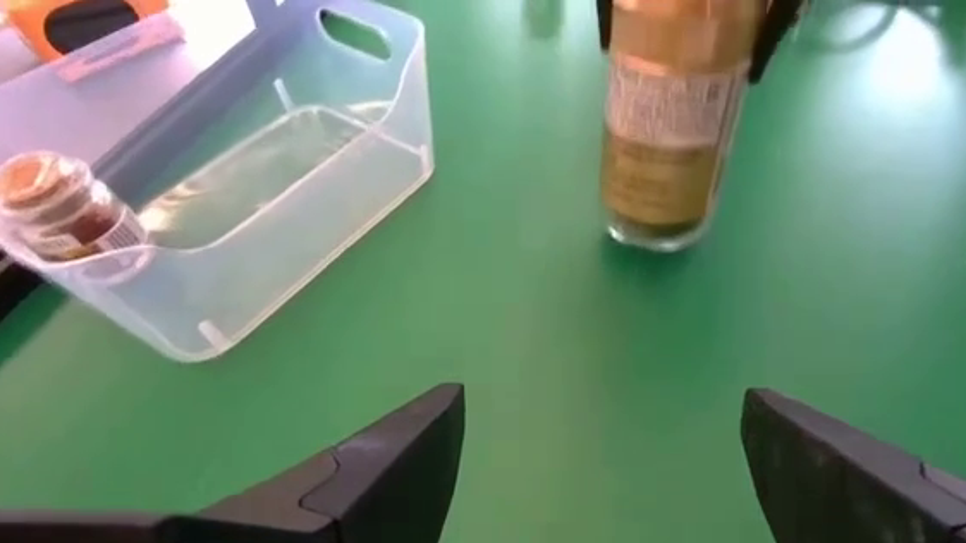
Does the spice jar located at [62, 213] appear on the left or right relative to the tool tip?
With the gripper as reference, the spice jar located at [62, 213] sits to the left.
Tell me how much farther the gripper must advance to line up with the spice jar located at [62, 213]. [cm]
Along where the gripper points, the separation between its tips and the spice jar located at [62, 213] is 14.9 cm.
